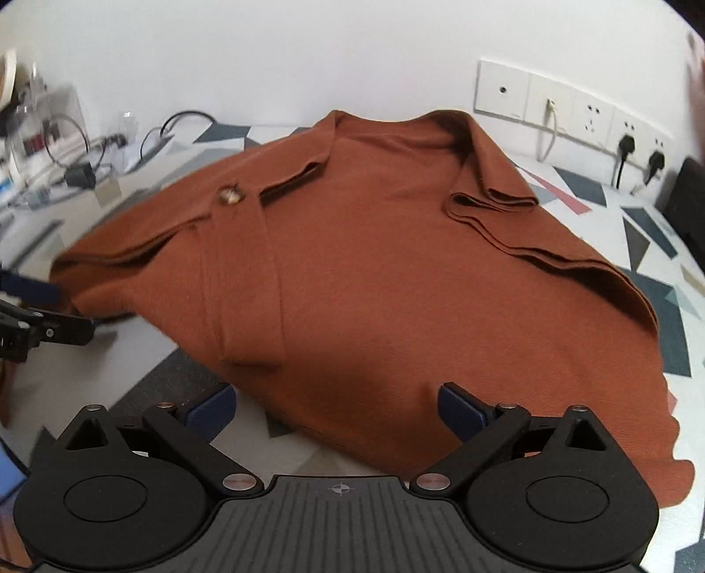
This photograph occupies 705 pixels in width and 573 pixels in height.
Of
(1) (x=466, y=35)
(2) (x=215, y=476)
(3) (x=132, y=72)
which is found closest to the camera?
(2) (x=215, y=476)

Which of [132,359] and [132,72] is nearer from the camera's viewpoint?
[132,359]

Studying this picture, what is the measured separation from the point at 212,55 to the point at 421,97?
1.231 ft

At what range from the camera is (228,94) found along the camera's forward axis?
1.633 ft

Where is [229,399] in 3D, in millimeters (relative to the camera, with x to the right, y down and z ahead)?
(-38, 34, 111)

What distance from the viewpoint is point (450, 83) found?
0.426 m

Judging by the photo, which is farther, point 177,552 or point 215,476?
point 215,476

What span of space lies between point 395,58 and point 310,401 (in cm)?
51.4

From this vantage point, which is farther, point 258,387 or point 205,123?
point 205,123

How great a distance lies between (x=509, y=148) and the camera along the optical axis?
47.8 centimetres

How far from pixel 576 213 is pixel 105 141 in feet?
3.061

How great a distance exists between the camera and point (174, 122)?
1.729 feet

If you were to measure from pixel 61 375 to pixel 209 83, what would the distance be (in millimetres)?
558

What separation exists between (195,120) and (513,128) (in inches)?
22.70

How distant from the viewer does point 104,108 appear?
537mm

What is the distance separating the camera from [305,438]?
151 mm

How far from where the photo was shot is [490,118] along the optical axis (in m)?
0.452

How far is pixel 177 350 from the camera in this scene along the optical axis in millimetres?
188

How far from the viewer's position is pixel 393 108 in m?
0.474

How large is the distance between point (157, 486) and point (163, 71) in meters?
0.722

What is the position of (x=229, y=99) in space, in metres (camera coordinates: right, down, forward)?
(-0.198, -0.377, 0.507)

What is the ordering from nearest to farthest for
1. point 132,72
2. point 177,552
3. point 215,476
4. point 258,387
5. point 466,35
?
point 177,552 → point 215,476 → point 258,387 → point 466,35 → point 132,72

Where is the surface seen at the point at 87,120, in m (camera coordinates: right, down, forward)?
(-0.631, -0.463, 0.560)
